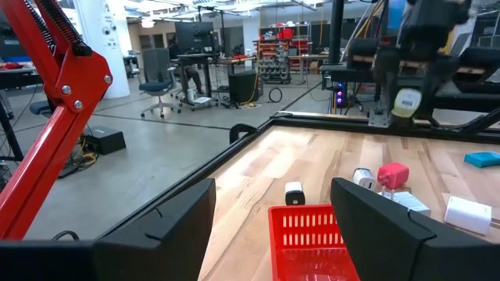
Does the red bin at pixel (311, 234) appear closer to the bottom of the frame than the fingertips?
yes
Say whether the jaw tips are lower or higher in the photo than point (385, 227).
higher
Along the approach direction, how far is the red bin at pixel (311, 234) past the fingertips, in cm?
15.4 centimeters
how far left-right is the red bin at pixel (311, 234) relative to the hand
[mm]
61 millimeters to the right
